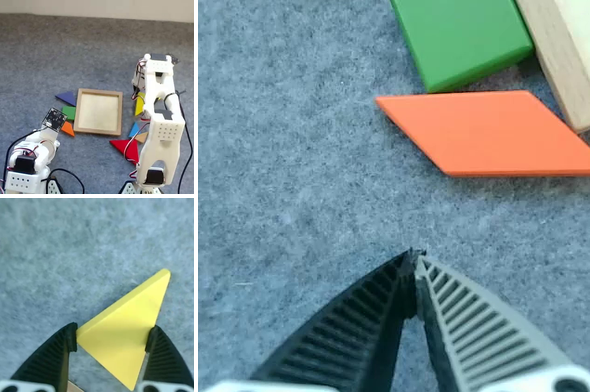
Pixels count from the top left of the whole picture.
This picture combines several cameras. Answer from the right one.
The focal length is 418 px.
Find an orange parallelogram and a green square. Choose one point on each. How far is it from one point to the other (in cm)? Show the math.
Orange parallelogram: at (495, 132), depth ≈ 12.5 cm
Green square: at (460, 29), depth ≈ 12.8 cm
Offset in the image plane ≈ 3.3 cm
Depth offset = 12.8 − 12.5 = 0.3 cm
Total distance = √(offset in the image plane² + depth offset²) = √(3.3² + 0.3²) = 3.3 cm
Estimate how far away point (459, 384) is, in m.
0.079
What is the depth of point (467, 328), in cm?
9.3
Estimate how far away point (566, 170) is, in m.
0.120
